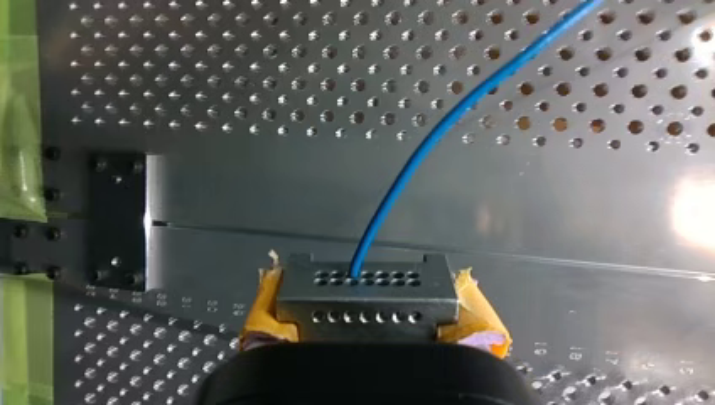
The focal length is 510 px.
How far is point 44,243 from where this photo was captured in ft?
1.264

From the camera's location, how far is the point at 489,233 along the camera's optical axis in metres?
0.309

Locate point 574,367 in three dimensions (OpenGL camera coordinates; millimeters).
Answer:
(128, -90, -305)

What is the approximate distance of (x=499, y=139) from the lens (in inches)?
11.91

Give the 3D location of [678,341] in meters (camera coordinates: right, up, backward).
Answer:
(0.182, -0.071, -0.290)

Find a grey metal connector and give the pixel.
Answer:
(366, 292)

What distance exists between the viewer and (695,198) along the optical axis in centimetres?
28.2

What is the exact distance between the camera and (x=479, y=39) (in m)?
0.300

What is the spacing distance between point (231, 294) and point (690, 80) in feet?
1.009

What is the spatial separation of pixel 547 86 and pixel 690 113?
77 millimetres

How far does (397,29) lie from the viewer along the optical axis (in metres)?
0.310

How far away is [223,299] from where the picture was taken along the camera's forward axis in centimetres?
35.5

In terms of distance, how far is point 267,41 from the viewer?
330 millimetres

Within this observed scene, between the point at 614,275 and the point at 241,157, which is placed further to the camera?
the point at 241,157

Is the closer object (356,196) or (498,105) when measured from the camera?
(498,105)

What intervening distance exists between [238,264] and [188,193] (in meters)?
0.061

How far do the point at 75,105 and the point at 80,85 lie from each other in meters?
0.015

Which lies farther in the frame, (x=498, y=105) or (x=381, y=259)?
(x=381, y=259)
